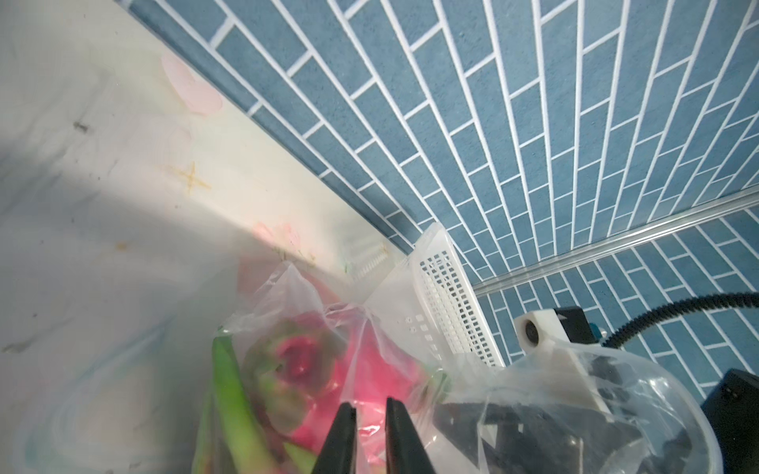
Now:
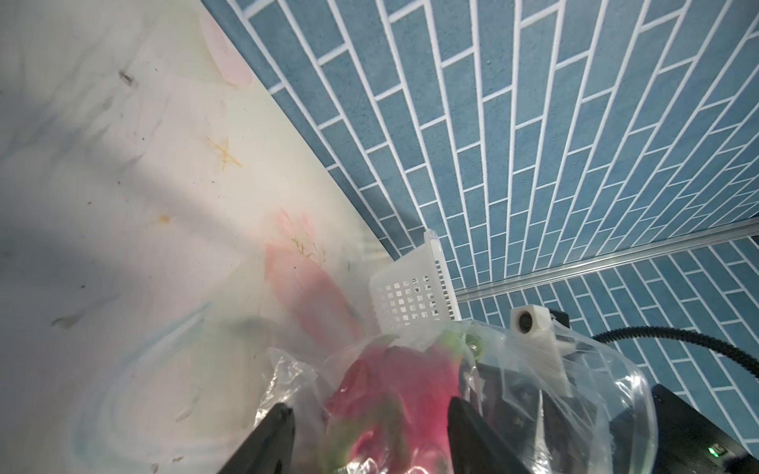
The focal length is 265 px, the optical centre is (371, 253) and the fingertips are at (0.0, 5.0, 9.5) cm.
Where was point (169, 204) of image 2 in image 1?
[127, 233]
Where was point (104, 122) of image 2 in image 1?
[57, 170]
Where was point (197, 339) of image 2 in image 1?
[158, 352]
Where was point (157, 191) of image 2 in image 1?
[113, 223]
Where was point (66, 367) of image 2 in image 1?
[16, 387]
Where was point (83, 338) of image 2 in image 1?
[33, 361]
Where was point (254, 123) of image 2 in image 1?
[227, 144]
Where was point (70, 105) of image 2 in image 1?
[22, 161]
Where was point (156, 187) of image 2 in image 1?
[113, 220]
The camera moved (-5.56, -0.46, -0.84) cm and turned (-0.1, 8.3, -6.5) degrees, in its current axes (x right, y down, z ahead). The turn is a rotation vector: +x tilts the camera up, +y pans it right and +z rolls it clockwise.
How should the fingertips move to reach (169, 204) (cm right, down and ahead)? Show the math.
Match in image 1: (127, 233)
Lens distortion: small
Corrected for the turn = (127, 233) rotated by (0.1, -8.3, 6.5) degrees = (49, 195)
Disparity in x = 49 - 169 = -120 px
Pixels from centre = 49 - 371 = -322 px
Depth = (focal length · move right - pixels from centre · move ahead) / disparity = (265 · (-5.56) - (-322) · (-0.84)) / (-120) = (-1473.4 - 270.48) / (-120) = -1743.88 / (-120) = 14.5 cm
Right of the camera = (x - centre x) · depth / focal length = (169 - 371) · 14.5 / 265 = -11.1 cm
Down from the camera = (y - centre y) · depth / focal length = (204 - 253) · 14.5 / 265 = -2.7 cm
From the fingertips = (right, down, depth) - fingertips = (-11.1, -2.7, 14.5) - (0.0, 5.0, 9.5) = (-11.1, -7.7, 5.0) cm
Between the fingers? no
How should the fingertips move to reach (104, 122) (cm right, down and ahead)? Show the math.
Match in image 1: (57, 170)
Lens distortion: small
Corrected for the turn = (57, 170) rotated by (0.1, -8.3, 6.5) degrees = (-40, 106)
Disparity in x = -40 - 104 = -144 px
Pixels from centre = -40 - 371 = -411 px
Depth = (focal length · move right - pixels from centre · move ahead) / disparity = (265 · (-5.56) - (-411) · (-0.84)) / (-144) = (-1473.4 - 345.24) / (-144) = -1818.64 / (-144) = 12.6 cm
Right of the camera ≈ -12.7 cm
Down from the camera ≈ -5.9 cm
From the fingertips = (right, down, depth) - fingertips = (-12.7, -5.9, 12.6) - (0.0, 5.0, 9.5) = (-12.7, -10.9, 3.1) cm
Between the fingers? no
